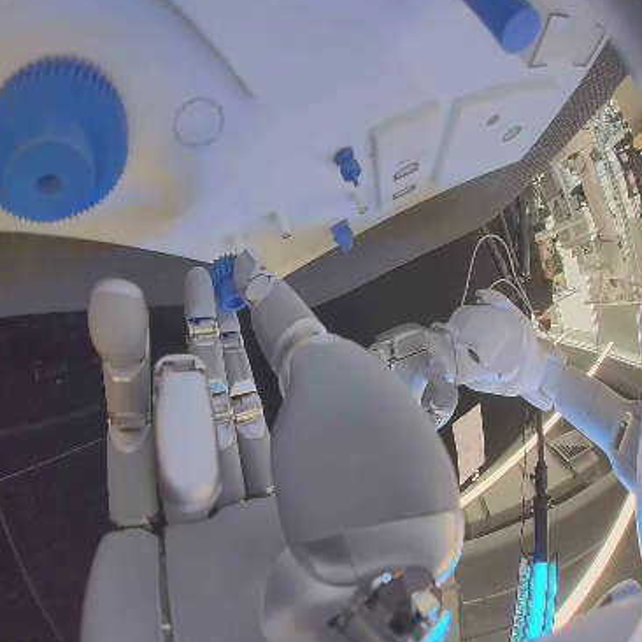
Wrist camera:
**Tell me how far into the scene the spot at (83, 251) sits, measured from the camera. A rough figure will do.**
10 centimeters

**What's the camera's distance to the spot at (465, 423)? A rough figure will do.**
108 centimeters

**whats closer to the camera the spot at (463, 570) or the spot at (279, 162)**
the spot at (279, 162)

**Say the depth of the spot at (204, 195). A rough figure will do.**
13 centimeters

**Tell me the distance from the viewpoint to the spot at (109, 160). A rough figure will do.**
6 centimeters

